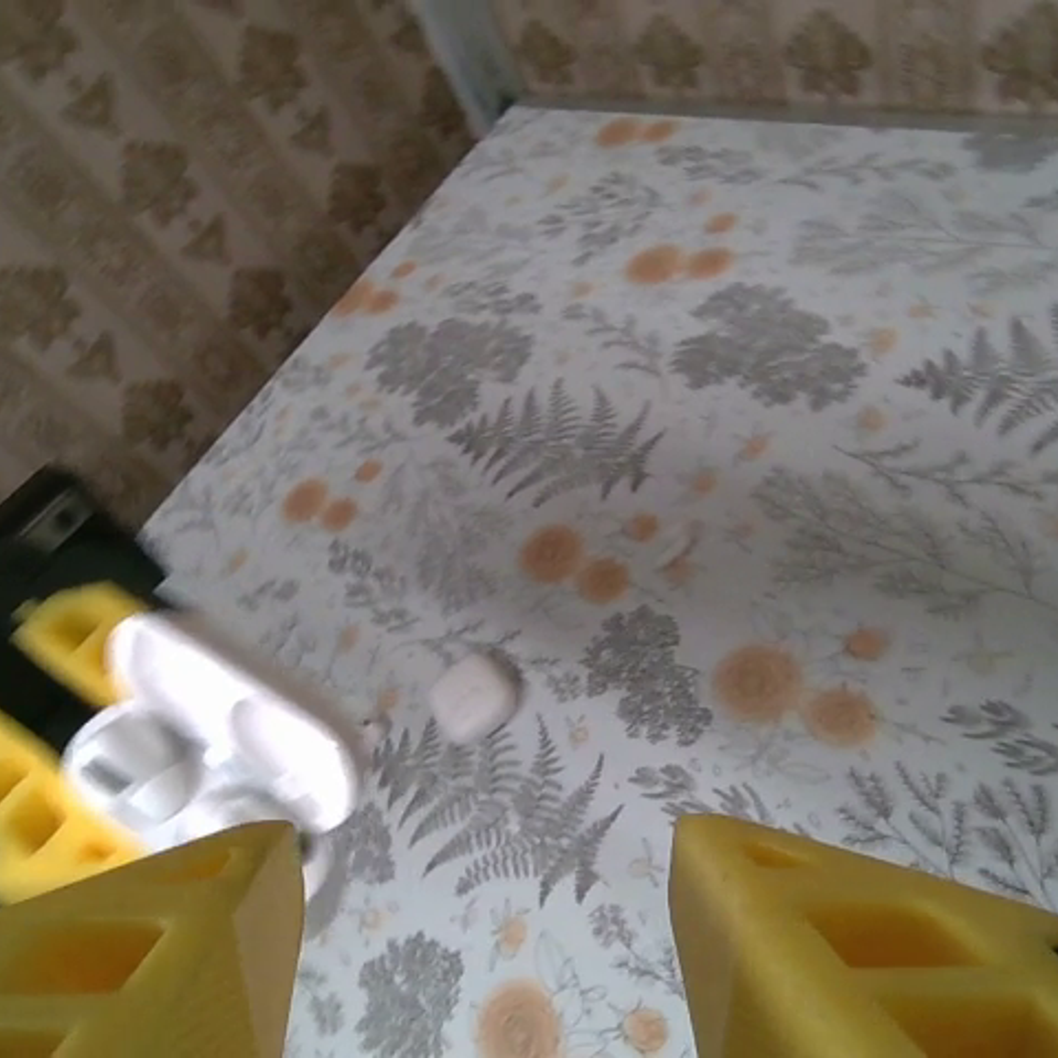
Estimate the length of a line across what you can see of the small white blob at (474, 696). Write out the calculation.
Physical span ≈ 4.3 cm
Edge pixels: (447, 669), (502, 724)
Apparent span = √((502 - 447)² + (724 - 669)²) = 78 px
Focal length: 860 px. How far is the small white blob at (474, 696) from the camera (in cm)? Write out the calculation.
Depth = focal length × physical span / apparent span = 860 × 4.3 / 78 = 47.4 cm
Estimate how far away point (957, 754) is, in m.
0.365
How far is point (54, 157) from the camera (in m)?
0.648
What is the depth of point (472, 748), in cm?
47.1
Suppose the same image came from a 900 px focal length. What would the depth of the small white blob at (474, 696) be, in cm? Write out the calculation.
Depth = focal length × physical span / apparent span = 900 × 4.3 / 78 = 49.6 cm
